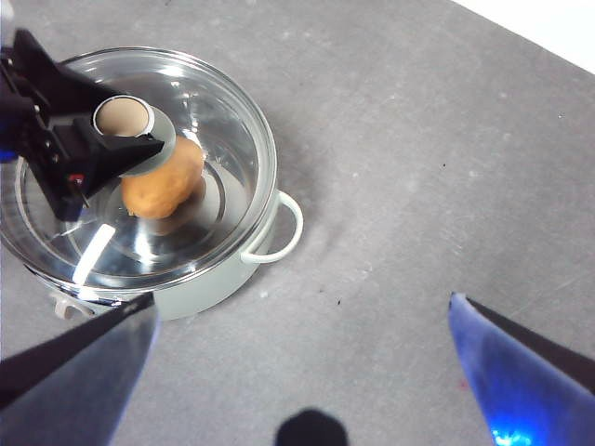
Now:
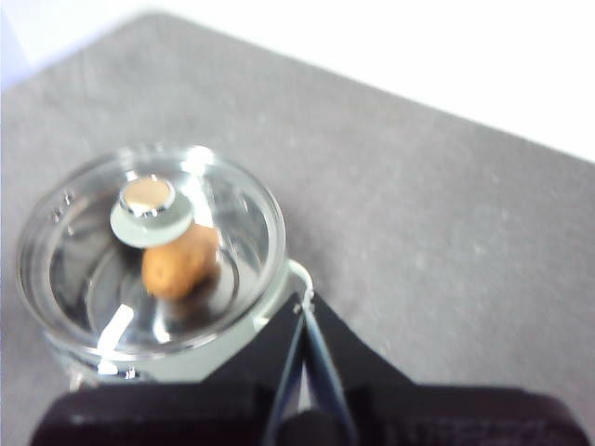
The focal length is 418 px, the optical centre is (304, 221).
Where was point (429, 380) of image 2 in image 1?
[407, 303]
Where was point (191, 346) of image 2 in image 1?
[178, 279]
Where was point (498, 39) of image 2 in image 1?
out of view
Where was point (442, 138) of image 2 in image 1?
[453, 41]
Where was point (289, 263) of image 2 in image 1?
[279, 193]
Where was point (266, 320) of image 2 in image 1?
[254, 254]
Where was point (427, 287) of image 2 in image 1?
[416, 212]
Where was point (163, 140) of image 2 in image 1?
[136, 21]
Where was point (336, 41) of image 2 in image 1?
out of view
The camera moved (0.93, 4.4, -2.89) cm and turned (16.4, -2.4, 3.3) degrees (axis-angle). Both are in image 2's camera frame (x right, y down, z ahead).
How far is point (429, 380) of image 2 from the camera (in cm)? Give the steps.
Same point in image 1: (407, 303)
Lens distortion: small
Without the rotation = (407, 303) rotated by (-16.4, 2.4, -3.3) degrees = (447, 433)
Disparity in y = 433 - 380 = 53 px
Pixels from centre = 433 - 221 = 212 px
Depth = (focal length * move down - pixels from centre * move ahead) / disparity = (418 * 4.4 - 212 * (-2.89)) / 53 = (1839.2 - (-612.68)) / 53 = 2451.88 / 53 = 46.3 cm
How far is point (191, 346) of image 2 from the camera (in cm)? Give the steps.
Same point in image 1: (178, 279)
Lens distortion: small
Without the rotation = (178, 279) rotated by (-16.4, 2.4, -3.3) degrees = (194, 416)
Disparity in y = 416 - 346 = 70 px
Pixels from centre = 416 - 221 = 195 px
Depth = (focal length * move down - pixels from centre * move ahead) / disparity = (418 * 4.4 - 195 * (-2.89)) / 70 = (1839.2 - (-563.55)) / 70 = 2402.75 / 70 = 34.3 cm
